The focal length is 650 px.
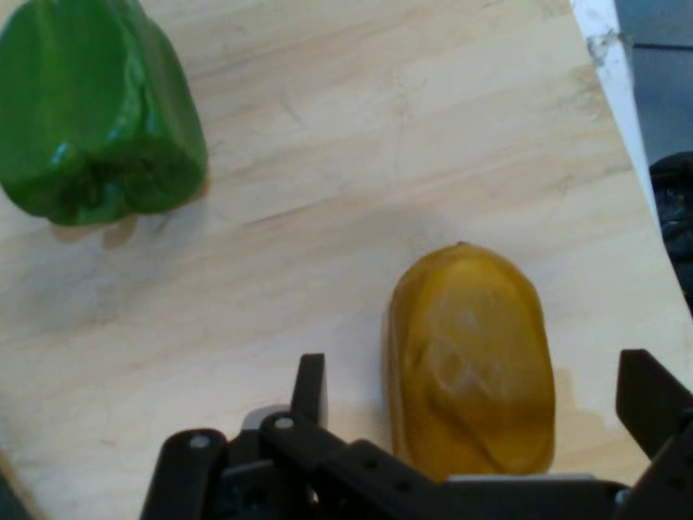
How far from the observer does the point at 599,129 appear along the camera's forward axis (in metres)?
0.269

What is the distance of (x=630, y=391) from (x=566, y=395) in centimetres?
8.8

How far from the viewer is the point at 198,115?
287mm

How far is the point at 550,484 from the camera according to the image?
11.0cm

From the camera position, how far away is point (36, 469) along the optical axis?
264 mm

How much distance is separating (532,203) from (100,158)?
0.165 metres

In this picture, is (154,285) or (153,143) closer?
(153,143)

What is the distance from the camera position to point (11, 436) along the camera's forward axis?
0.877 ft

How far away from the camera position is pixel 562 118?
10.69 inches

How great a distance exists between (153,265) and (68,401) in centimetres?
6.4

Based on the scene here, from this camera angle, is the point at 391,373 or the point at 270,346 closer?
the point at 391,373

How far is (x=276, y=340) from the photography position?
265 millimetres

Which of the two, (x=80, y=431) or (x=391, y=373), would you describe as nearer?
(x=391, y=373)

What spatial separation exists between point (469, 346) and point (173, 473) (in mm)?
113

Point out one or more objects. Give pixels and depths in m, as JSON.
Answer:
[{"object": "green pepper", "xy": [97, 107], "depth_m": 0.225}, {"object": "yellow-brown potato", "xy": [471, 362], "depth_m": 0.201}]

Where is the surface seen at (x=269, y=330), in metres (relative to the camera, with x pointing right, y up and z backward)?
(-0.032, -0.029, -0.266)

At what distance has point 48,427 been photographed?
0.267 meters

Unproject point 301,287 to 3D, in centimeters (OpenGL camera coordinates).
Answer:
(-1.9, -1.2, -26.9)
